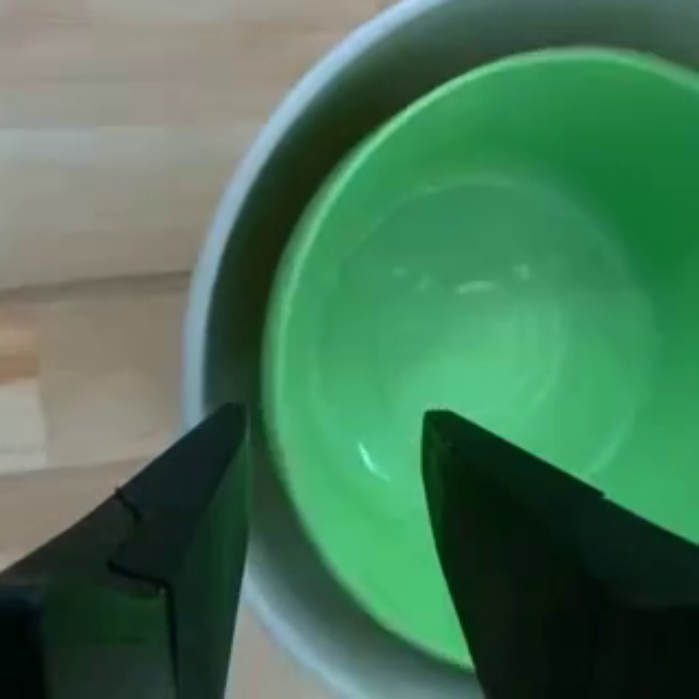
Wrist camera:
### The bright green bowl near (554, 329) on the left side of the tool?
nope

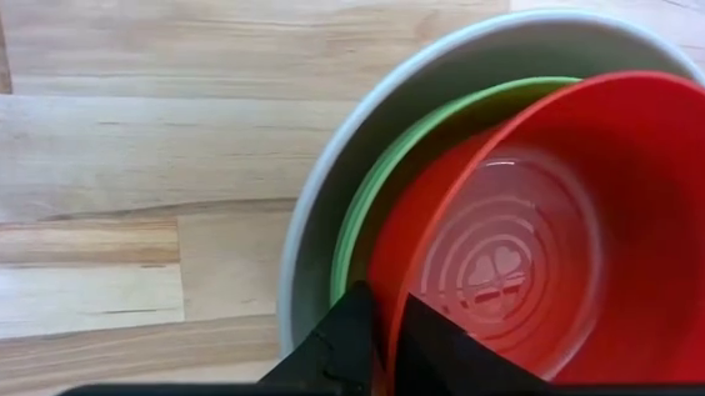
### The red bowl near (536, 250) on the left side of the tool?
nope

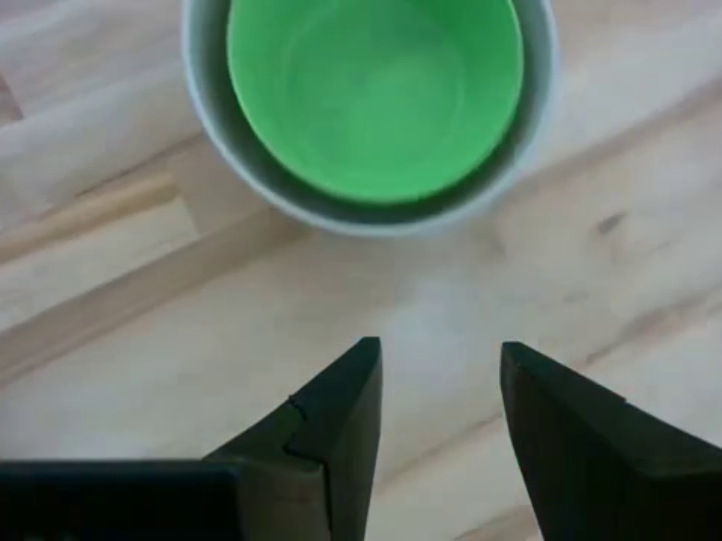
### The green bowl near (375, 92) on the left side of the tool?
yep

